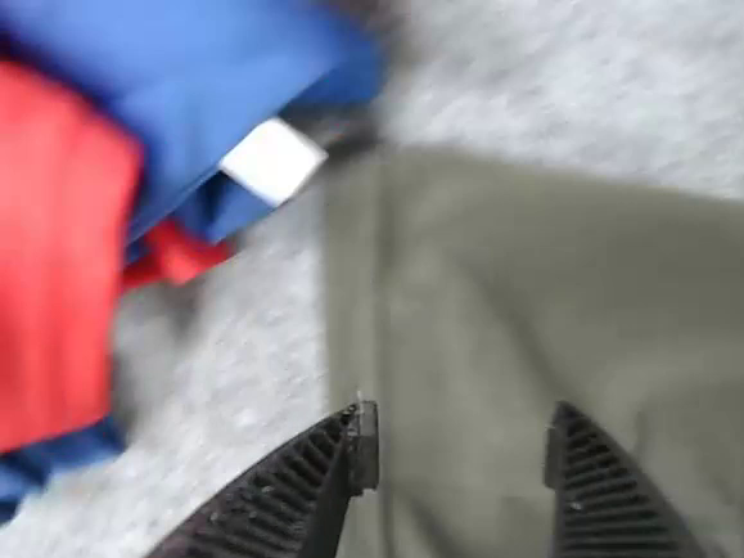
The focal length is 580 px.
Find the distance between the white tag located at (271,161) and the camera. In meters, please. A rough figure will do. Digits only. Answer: 0.13
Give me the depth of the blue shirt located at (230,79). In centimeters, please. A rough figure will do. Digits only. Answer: 12
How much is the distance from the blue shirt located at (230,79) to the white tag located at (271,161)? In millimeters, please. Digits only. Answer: 18
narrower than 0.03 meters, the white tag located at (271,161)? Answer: Yep
